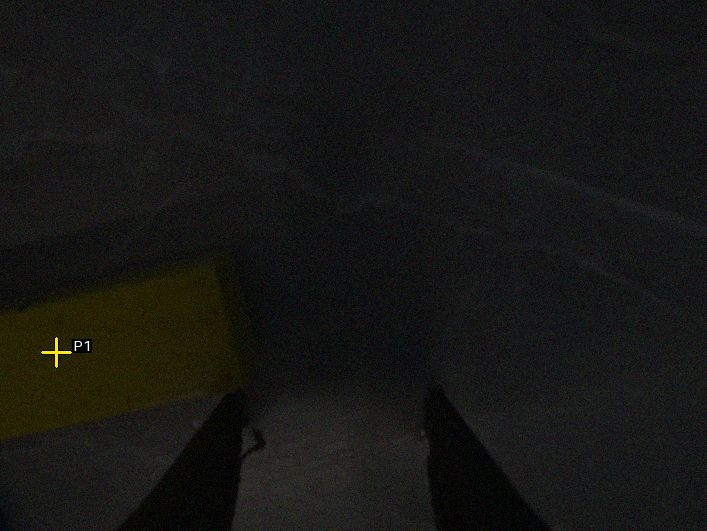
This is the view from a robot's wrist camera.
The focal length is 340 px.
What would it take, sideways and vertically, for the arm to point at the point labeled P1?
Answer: Left: 2.6 inches, up: 1.0 inches.
